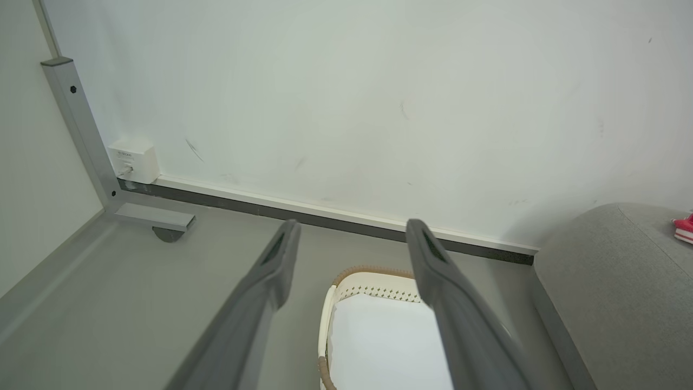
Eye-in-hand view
The distance between the lens and the smooth grey floor at (135,292) is 52.6 centimeters.
As far as I can tell, the white socket box at (134,160) is 62.7 centimeters from the camera.
The depth of the dark caster at (168,234) is 62.0 centimeters.
